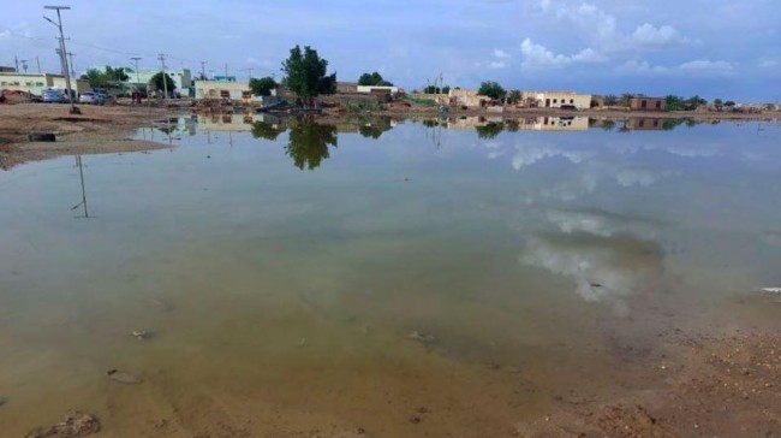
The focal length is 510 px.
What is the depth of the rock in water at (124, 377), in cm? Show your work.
Edge pixels: (106, 371), (139, 382)
Actual size: about 37.7 cm
Size in the image = sqrt((139 - 106)^2 + (382 - 371)^2) = 35 px
Distance from the camera = focal length * actual size / size in the image = 510 * 37.7 / 35 = 549.3 cm
